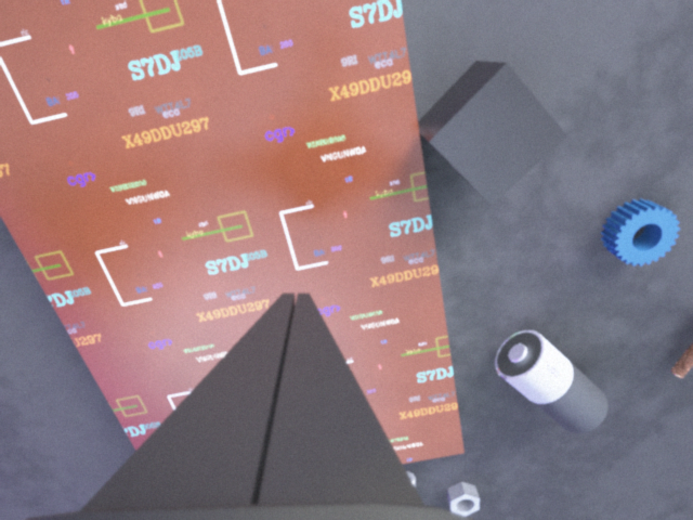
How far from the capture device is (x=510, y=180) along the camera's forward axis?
0.15 meters

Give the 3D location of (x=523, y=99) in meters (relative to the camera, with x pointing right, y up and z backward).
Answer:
(0.055, 0.050, -0.139)

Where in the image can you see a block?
[491,128]

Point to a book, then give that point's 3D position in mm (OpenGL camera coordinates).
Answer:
[225, 193], at (-45, 25, -167)

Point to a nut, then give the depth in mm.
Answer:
[463,498], 251 mm

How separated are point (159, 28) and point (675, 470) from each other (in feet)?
1.11

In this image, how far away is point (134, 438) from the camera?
217mm

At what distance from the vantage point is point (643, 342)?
0.22 metres

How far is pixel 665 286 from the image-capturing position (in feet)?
0.68

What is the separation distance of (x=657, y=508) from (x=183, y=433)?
12.59 inches

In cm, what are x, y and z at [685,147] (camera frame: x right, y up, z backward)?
(13.6, 4.5, -17.9)

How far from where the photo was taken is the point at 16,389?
0.22 m

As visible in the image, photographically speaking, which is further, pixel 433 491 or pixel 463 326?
pixel 433 491

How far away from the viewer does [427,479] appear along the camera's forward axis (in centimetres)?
25.6

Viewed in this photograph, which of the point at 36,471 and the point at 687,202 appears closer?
the point at 687,202

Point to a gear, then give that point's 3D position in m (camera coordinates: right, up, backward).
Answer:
[650, 237], at (0.129, 0.009, -0.189)

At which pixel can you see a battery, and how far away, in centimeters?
(551, 381), 19.5 centimeters

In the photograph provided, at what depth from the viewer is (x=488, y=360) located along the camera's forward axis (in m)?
0.22

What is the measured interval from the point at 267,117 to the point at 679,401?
0.828 ft

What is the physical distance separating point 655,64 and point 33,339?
287 millimetres

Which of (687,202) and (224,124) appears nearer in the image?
(224,124)

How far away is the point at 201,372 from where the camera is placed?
0.20 meters
